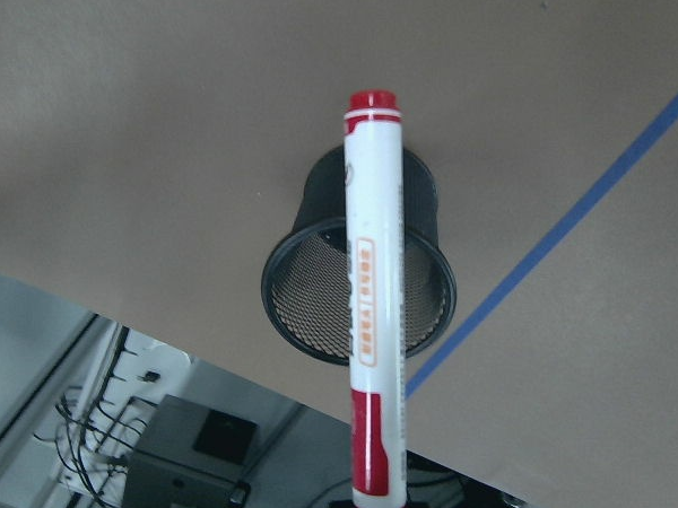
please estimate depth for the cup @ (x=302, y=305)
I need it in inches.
11.6 inches
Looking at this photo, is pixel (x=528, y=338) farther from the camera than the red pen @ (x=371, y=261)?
yes
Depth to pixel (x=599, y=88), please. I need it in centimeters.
28.2 centimeters
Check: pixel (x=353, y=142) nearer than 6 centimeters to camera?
no
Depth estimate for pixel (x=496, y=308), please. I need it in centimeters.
37.6 centimeters
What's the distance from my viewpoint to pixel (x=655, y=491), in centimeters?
47.3 centimeters
